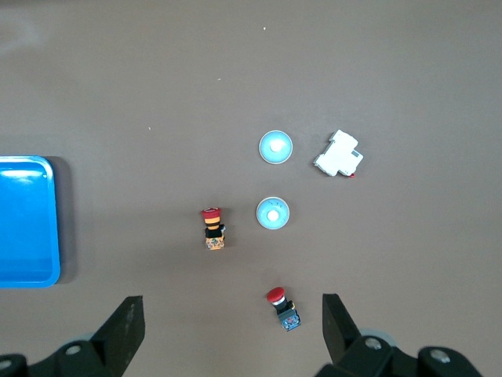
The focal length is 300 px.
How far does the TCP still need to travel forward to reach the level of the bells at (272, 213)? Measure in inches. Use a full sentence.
Along where the gripper points, the separation between its tips and the bells at (272, 213) is 16.0in.

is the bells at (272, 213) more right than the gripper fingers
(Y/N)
Y.

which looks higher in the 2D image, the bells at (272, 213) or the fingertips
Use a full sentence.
In the 2D image, the bells at (272, 213) appears higher than the fingertips.

